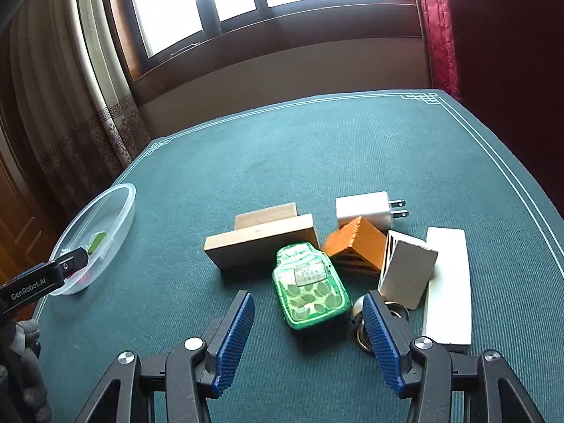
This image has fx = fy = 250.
the green tin at (308, 290) width, estimated (cm): 4.1
which nearer the green tin at (308, 290) vs the counter at (348, 142): green tin
